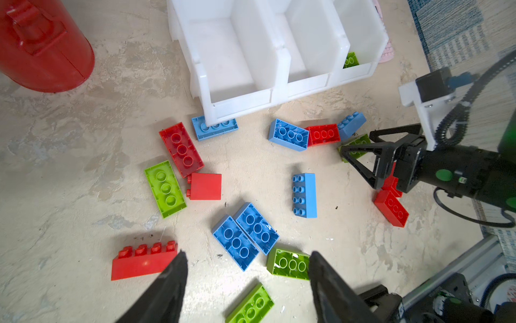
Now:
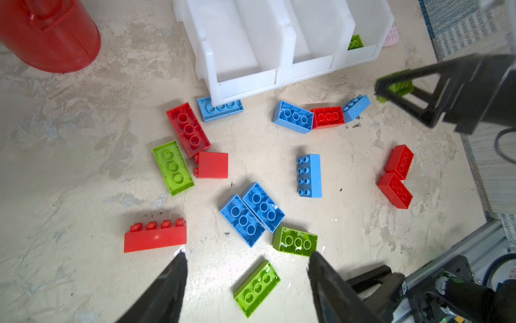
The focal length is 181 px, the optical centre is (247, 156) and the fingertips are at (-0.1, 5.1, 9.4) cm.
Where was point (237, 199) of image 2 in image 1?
[230, 221]
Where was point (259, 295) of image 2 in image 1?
[252, 320]
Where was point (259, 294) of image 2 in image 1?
[252, 319]
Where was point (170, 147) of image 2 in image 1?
[163, 167]
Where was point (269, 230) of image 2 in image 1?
[262, 252]
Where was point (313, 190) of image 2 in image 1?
[308, 210]
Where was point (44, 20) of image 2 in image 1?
[35, 44]
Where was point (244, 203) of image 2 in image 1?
[237, 225]
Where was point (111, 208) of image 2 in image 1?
[100, 231]
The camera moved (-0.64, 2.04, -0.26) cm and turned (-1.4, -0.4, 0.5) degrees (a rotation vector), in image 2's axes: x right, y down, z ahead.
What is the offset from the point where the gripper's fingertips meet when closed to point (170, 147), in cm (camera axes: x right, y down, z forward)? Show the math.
Same point in image 1: (163, 167)
Lens distortion: small
Corrected for the turn = (163, 167) rotated by (1.4, 0.4, -0.5) degrees = (165, 163)
Parallax in y = 163 − 147 = 16 px
Pixels from centre = 163 − 156 = 7 px
Depth = (focal length × move down − pixels from centre × move ahead) ÷ parallax = (181 × 2.04 − 7 × (-0.26)) ÷ 16 = (369.24 − (-1.82)) ÷ 16 = 371.06 ÷ 16 = 23.2 cm
Right of the camera = (x − centre x) × depth ÷ focal length = (170 − 247) × 23.2 ÷ 181 = -9.9 cm
Down from the camera = (y − centre y) × depth ÷ focal length = (147 − 156) × 23.2 ÷ 181 = -1.2 cm
Offset = (right, down, depth) − fingertips = (-9.9, -1.2, 23.2) − (-0.1, 5.1, 9.4) = (-9.8, -6.3, 13.8) cm
Would closing now pinch that exact spot? no
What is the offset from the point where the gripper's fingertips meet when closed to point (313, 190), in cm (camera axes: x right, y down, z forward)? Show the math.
Same point in image 1: (308, 210)
Lens distortion: small, but non-square pixels can throw off triangulation
Depth by eye ≈ 27.8 cm
Right of the camera ≈ 10.2 cm
Down from the camera ≈ 5.0 cm
Offset = (right, down, depth) − fingertips = (10.2, 5.0, 27.8) − (-0.1, 5.1, 9.4) = (10.3, -0.1, 18.4) cm
Would closing now pinch that exact spot? no
